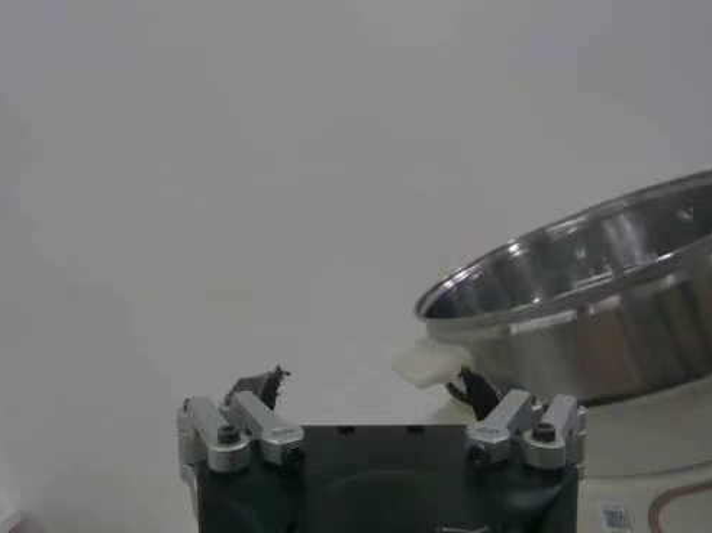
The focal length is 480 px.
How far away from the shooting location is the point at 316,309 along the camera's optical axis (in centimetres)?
67.9

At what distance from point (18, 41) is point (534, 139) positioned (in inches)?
27.74

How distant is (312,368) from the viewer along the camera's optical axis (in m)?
0.687

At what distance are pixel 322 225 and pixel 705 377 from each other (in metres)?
0.477

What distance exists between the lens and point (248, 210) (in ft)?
2.142

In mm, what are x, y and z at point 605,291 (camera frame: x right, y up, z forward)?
(152, -15, 293)

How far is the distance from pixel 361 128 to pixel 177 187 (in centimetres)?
26.5

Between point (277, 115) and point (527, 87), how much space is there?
0.366m

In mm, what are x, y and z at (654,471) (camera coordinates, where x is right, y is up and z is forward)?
(198, -136, 316)

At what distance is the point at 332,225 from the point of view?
2.207 ft

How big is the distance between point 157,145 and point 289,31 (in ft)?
0.776

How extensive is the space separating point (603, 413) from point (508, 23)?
0.592 metres

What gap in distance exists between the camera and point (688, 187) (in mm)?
440

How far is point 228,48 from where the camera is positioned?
0.634 m

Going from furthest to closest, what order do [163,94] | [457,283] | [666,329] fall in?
1. [163,94]
2. [457,283]
3. [666,329]

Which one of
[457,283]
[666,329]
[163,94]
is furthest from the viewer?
[163,94]

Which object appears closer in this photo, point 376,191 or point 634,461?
point 634,461

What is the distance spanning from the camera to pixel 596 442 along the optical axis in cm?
32.0

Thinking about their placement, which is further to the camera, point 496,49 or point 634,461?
point 496,49

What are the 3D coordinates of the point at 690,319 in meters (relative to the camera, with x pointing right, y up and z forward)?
(0.202, -0.032, 0.289)

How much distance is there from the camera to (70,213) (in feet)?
2.003

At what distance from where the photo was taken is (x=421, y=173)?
2.252 feet
